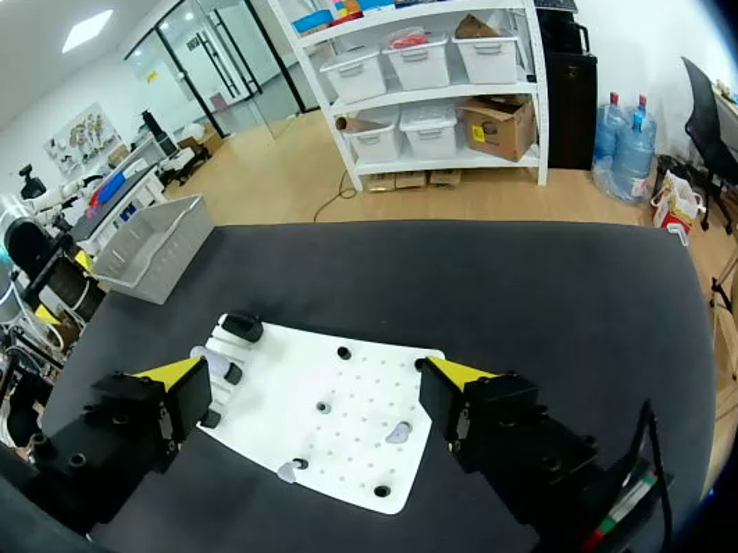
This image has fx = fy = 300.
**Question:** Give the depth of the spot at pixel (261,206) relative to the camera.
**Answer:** 2.051 meters

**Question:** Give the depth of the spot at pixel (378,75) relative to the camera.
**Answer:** 1.173 meters

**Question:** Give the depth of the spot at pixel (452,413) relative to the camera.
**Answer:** 0.079 meters

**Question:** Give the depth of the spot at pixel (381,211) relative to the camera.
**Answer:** 1.636 meters

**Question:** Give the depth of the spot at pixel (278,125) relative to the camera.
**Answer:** 3.220 meters

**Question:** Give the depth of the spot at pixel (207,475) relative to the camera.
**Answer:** 0.233 meters

